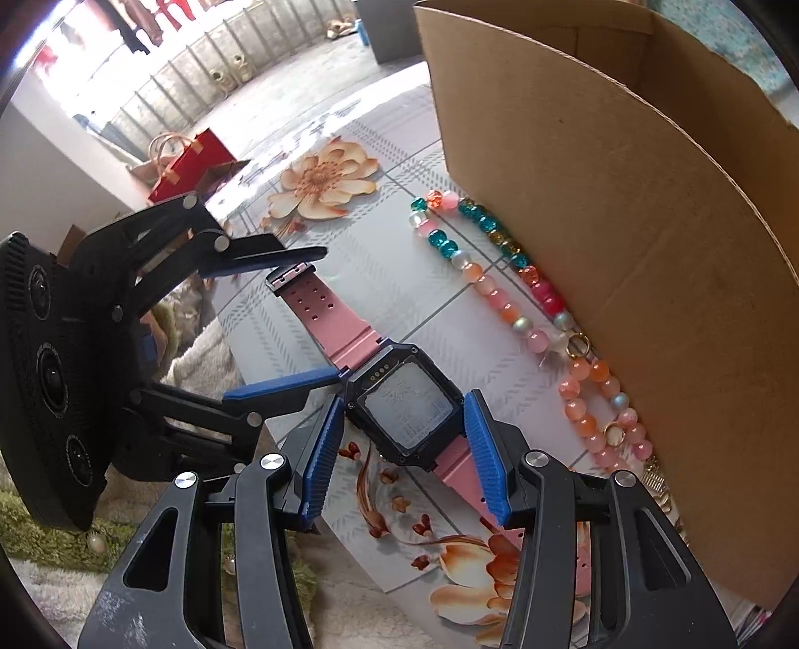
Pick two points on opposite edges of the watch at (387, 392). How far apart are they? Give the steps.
Actual size: about 4.6 cm
Edges: (353, 423), (428, 357)
Apparent size = sqrt((428 - 353)^2 + (423 - 357)^2) = 100 px
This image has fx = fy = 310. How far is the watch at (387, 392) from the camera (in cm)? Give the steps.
Distance = focal length * actual size / apparent size = 310 * 4.6 / 100 = 14.3 cm
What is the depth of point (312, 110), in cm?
100.9
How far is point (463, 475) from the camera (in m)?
0.123
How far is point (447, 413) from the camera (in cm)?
13.0
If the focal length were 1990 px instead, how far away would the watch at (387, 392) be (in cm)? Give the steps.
Distance = focal length * actual size / apparent size = 1990 * 4.6 / 100 = 91.5 cm
